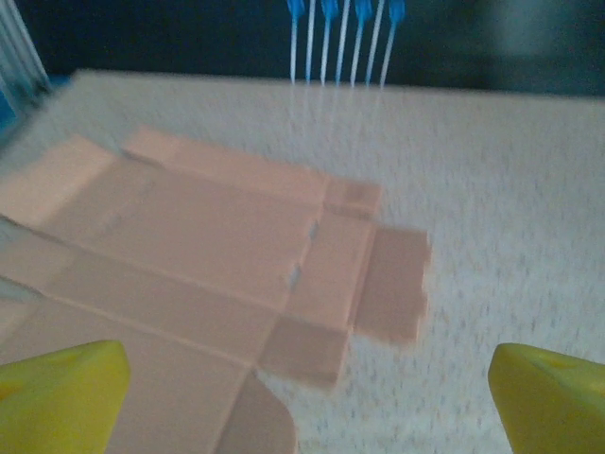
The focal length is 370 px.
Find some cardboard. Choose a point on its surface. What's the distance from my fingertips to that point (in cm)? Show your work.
Where the fingertips would meet: pixel (307, 361), depth: about 9.3 cm
Cardboard: pixel (240, 259), depth: about 25.9 cm
Ahead = object depth - fingertip depth = 25.9 - 9.3 = 16.6 cm
Right of the fingertips: about -4.5 cm
Down from the fingertips: about -1.1 cm
Straight-line distance = sqrt(ahead^2 + right^2 + down^2) = sqrt(16.6^2 + (-4.5)^2 + (-1.1)^2) = 17.2 cm
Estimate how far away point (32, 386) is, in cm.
6.8
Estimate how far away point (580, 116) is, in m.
0.433
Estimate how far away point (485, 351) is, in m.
0.221
